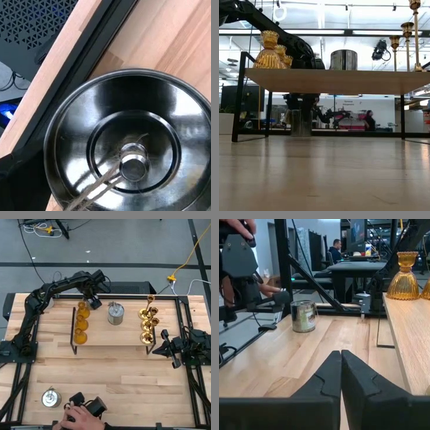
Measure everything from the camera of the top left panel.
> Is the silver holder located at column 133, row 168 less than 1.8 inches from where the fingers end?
yes
